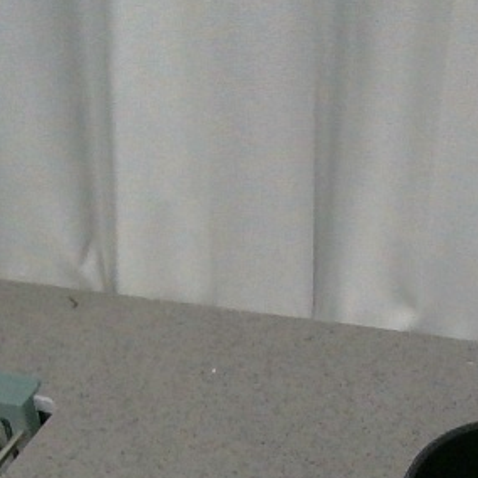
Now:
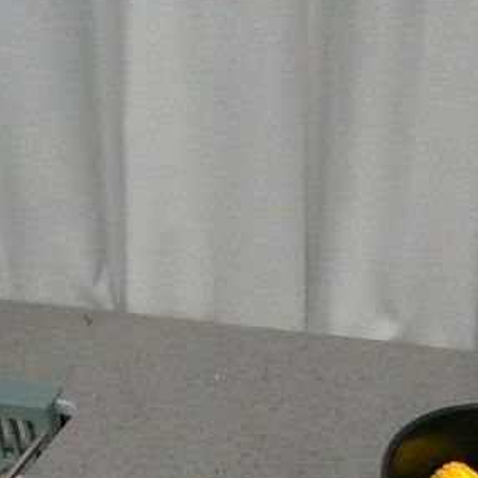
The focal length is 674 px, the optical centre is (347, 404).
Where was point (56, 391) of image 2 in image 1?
[34, 385]
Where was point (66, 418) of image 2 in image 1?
[45, 415]
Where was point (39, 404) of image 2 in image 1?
[15, 401]
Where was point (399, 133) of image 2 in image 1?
[423, 99]
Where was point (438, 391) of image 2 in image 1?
[459, 391]
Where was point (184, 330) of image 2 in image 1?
[179, 316]
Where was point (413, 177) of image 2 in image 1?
[437, 149]
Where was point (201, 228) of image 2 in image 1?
[198, 202]
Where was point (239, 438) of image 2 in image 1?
[237, 444]
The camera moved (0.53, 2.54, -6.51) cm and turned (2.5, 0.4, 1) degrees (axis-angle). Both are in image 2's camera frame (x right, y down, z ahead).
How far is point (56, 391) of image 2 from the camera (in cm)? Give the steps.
Match in image 1: (34, 385)
Lens distortion: small
Without the rotation = (34, 385) rotated by (-2.5, -0.4, -1) degrees = (28, 420)
Parallax in y = 420 - 391 = 29 px
Pixels from centre = 420 - 404 = 16 px
Depth = (focal length * move down - pixels from centre * move ahead) / parallax = (674 * 2.54 - 16 * (-6.51)) / 29 = (1711.96 - (-104.16)) / 29 = 1816.12 / 29 = 62.6 cm
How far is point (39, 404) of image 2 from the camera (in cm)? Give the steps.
Match in image 1: (15, 401)
Lens distortion: small
Without the rotation = (15, 401) rotated by (-2.5, -0.4, -1) degrees = (9, 436)
Parallax in y = 436 - 404 = 32 px
Pixels from centre = 436 - 404 = 32 px
Depth = (focal length * move down - pixels from centre * move ahead) / parallax = (674 * 2.54 - 32 * (-6.51)) / 32 = (1711.96 - (-208.32)) / 32 = 1920.28 / 32 = 60.0 cm
